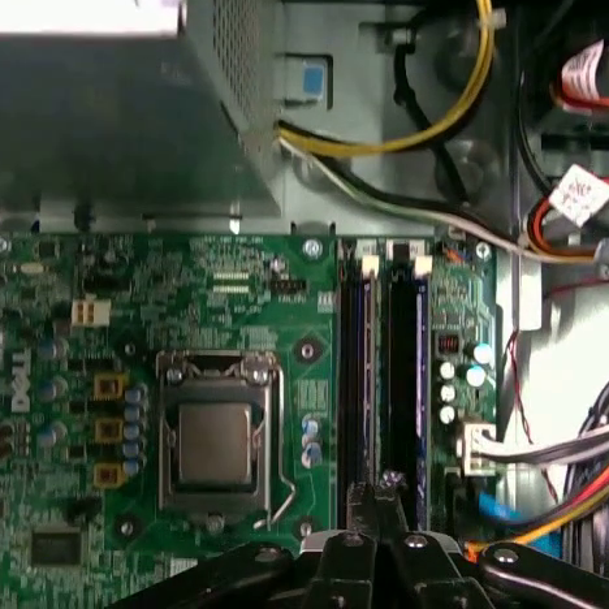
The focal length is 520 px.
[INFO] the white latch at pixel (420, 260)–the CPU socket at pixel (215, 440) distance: 11.1 centimetres
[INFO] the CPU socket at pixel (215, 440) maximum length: 6.6 centimetres
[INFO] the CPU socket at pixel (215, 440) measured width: 4.6 centimetres
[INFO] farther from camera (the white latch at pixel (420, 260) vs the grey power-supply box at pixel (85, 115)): the white latch
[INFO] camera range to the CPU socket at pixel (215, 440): 21.1 centimetres
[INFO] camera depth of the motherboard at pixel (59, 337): 21.4 centimetres
